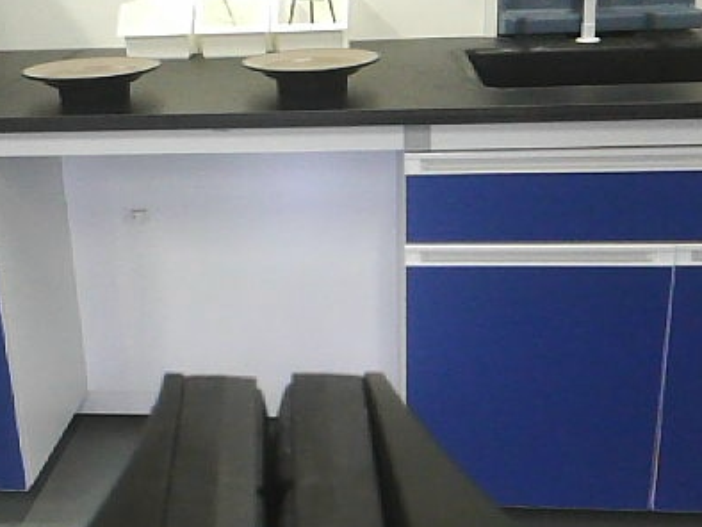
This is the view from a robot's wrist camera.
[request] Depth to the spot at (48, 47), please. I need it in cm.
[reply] 200
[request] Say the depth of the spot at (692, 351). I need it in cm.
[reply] 139
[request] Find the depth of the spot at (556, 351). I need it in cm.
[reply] 141
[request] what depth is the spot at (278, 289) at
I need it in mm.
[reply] 1779
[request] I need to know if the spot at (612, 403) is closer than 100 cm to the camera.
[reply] no
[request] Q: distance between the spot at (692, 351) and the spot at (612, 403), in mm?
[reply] 142
